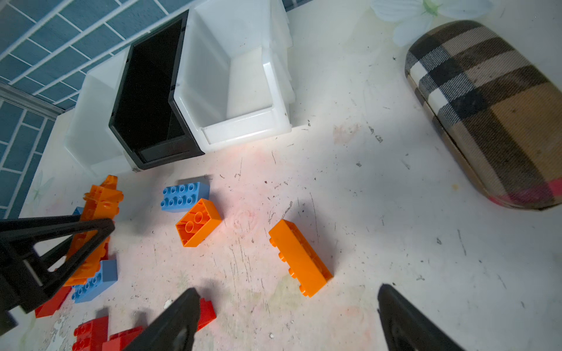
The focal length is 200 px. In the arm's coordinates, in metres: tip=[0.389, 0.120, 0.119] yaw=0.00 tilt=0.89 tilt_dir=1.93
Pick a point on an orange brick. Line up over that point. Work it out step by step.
Orange brick: pixel (297, 254)
Where the gripper would land: (322, 280)
Offset right in the picture ≈ -0.021 m
Offset up in the picture ≈ 0.019 m
Picture right, in the arm's axes = (cos(yaw), sin(yaw)) = (cos(0.00), sin(0.00)) = (1.000, 0.000)
Picture up, in the arm's axes = (-sin(yaw), cos(yaw)) = (0.000, 1.000)
Move = offset right × picture right + offset up × picture up = -0.021 × (1.000, 0.000) + 0.019 × (0.000, 1.000) = (-0.021, 0.019) m
Goal = tip + move = (0.389, 0.120) + (-0.021, 0.019) = (0.368, 0.139) m
Distance to move = √((-0.021)² + 0.019²) = 0.028 m
Lined up already (within 0.02 m)? 0.028 ≥ 0.02, so no
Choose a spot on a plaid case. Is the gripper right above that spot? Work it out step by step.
Plaid case: pixel (492, 104)
Where the gripper would land: (322, 280)
Offset right in the picture ≈ 0.137 m
Offset up in the picture ≈ 0.117 m
Picture right, in the arm's axes = (cos(yaw), sin(yaw)) = (cos(0.00), sin(0.00)) = (1.000, 0.000)
Picture up, in the arm's axes = (-sin(yaw), cos(yaw)) = (0.000, 1.000)
Move = offset right × picture right + offset up × picture up = 0.137 × (1.000, 0.000) + 0.117 × (0.000, 1.000) = (0.137, 0.117) m
Goal = tip + move = (0.389, 0.120) + (0.137, 0.117) = (0.526, 0.237) m
Distance to move = √(0.137² + 0.117²) = 0.180 m
Lined up (within 0.02 m)? 0.180 ≥ 0.02, so no
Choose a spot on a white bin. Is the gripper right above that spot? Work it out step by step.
White bin: pixel (233, 94)
Where the gripper would land: (322, 280)
Offset right in the picture ≈ -0.128 m
Offset up in the picture ≈ 0.237 m
Picture right, in the arm's axes = (cos(yaw), sin(yaw)) = (cos(0.00), sin(0.00)) = (1.000, 0.000)
Picture up, in the arm's axes = (-sin(yaw), cos(yaw)) = (0.000, 1.000)
Move = offset right × picture right + offset up × picture up = -0.128 × (1.000, 0.000) + 0.237 × (0.000, 1.000) = (-0.128, 0.237) m
Goal = tip + move = (0.389, 0.120) + (-0.128, 0.237) = (0.261, 0.357) m
Distance to move = √((-0.128)² + 0.237²) = 0.269 m
Lined up (within 0.02 m)? 0.269 ≥ 0.02, so no
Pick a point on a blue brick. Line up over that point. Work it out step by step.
Blue brick: pixel (182, 196)
Where the gripper would land: (322, 280)
Offset right in the picture ≈ -0.185 m
Offset up in the picture ≈ 0.087 m
Picture right, in the arm's axes = (cos(yaw), sin(yaw)) = (cos(0.00), sin(0.00)) = (1.000, 0.000)
Picture up, in the arm's axes = (-sin(yaw), cos(yaw)) = (0.000, 1.000)
Move = offset right × picture right + offset up × picture up = -0.185 × (1.000, 0.000) + 0.087 × (0.000, 1.000) = (-0.185, 0.087) m
Goal = tip + move = (0.389, 0.120) + (-0.185, 0.087) = (0.204, 0.207) m
Distance to move = √((-0.185)² + 0.087²) = 0.204 m
Lined up already (within 0.02 m)? 0.204 ≥ 0.02, so no
